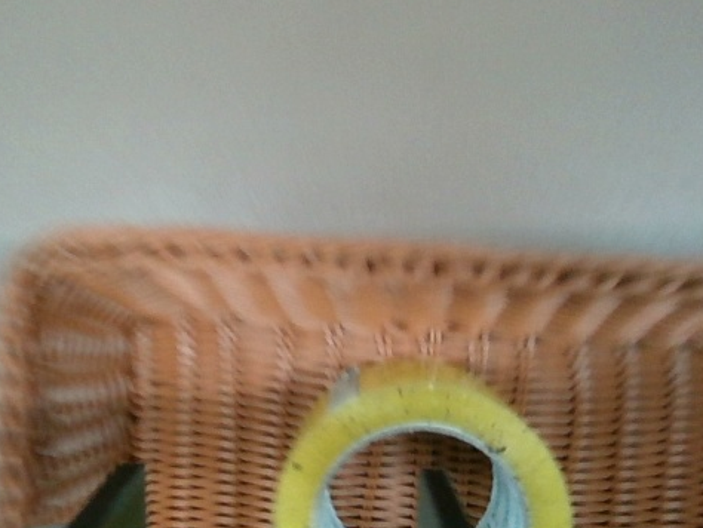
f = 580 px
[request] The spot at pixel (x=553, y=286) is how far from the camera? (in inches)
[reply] Maybe 8.3 in.
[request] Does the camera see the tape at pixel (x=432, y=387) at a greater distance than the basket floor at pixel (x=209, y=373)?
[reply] No.
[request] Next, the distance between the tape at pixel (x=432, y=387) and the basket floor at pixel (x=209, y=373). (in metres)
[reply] approx 0.114 m
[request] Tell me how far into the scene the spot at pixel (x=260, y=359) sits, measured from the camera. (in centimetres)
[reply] It's roughly 26.8 cm from the lens.
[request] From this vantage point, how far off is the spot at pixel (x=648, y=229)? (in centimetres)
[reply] It's about 27.1 cm away.
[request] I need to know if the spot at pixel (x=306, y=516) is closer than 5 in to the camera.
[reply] No.
